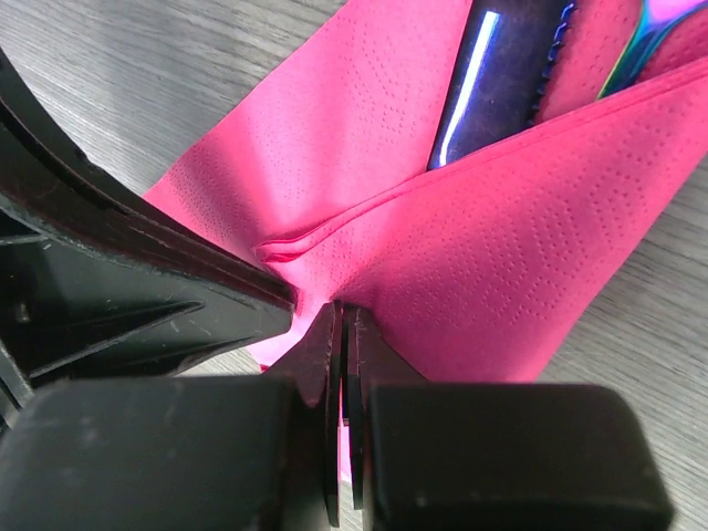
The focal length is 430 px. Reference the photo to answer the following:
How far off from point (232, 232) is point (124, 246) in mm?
55

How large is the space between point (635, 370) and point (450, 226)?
0.059m

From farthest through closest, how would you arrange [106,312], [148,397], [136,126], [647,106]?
[136,126] → [106,312] → [647,106] → [148,397]

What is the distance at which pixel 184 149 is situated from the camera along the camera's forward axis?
0.161 m

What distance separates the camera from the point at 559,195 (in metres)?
0.088

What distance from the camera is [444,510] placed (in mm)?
29

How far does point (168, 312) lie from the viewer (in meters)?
0.132

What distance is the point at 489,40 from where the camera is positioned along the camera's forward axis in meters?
0.088

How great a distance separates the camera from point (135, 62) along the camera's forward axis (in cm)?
15.3

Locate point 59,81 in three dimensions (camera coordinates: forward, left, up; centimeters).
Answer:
(18.4, 12.7, 7.9)

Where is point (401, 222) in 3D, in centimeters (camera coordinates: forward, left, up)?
(11.8, -1.2, 1.1)

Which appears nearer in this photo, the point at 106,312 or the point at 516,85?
the point at 516,85

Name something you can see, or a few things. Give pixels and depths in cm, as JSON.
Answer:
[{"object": "dark blue-purple handle", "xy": [487, 89], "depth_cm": 9.2}]

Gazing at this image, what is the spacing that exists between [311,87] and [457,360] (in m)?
0.085

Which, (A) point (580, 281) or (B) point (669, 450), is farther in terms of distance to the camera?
(B) point (669, 450)

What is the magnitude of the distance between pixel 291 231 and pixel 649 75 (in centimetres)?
10.6

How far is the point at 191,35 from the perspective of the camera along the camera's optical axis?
133 mm

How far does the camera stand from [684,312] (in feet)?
0.312
